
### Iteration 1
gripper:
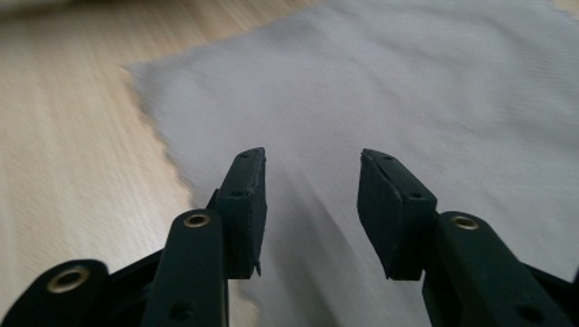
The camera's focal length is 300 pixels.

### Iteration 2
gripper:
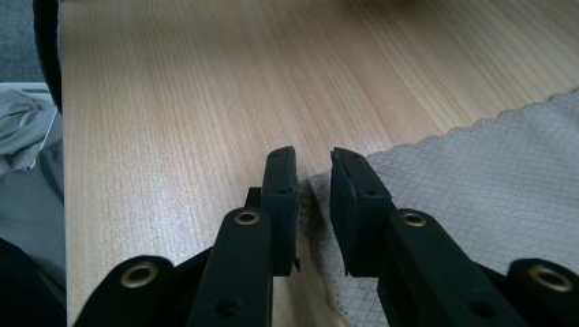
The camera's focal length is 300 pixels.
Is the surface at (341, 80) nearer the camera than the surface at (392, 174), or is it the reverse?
the surface at (392, 174)
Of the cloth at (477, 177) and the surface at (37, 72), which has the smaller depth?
the cloth at (477, 177)
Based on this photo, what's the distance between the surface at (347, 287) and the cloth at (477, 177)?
~2.7 inches
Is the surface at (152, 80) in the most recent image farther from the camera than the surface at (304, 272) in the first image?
yes
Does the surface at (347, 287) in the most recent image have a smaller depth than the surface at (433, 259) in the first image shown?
no
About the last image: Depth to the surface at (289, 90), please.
~5.4 inches
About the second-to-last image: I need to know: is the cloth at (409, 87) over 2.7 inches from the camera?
yes
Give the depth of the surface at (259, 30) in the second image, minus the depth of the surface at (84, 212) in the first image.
1.1 inches
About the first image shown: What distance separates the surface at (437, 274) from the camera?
~2.6 inches
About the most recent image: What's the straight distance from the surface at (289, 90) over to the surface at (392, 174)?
~2.3 inches
